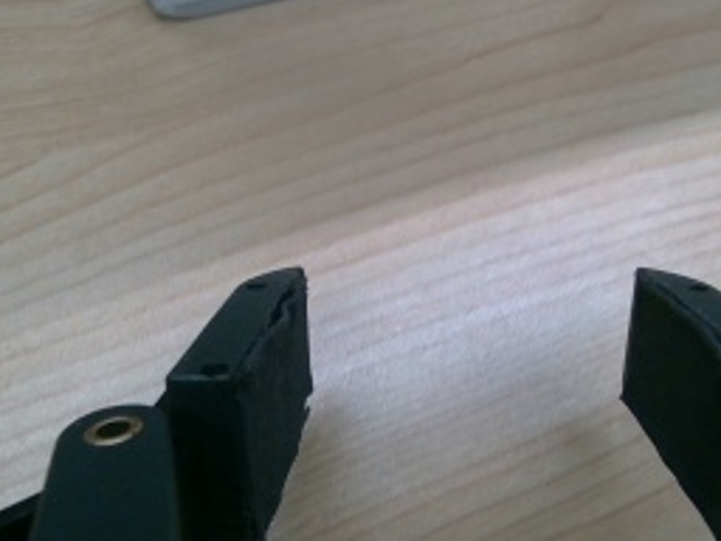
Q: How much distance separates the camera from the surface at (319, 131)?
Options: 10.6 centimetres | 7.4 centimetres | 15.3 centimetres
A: 15.3 centimetres
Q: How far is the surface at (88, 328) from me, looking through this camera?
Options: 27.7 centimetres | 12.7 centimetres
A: 12.7 centimetres
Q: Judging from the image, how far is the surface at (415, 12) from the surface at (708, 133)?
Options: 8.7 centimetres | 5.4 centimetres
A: 8.7 centimetres
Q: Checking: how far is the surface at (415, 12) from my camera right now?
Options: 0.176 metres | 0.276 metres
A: 0.176 metres
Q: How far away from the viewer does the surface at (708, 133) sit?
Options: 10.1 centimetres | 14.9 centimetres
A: 14.9 centimetres
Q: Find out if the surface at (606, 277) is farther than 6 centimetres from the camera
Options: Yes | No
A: Yes
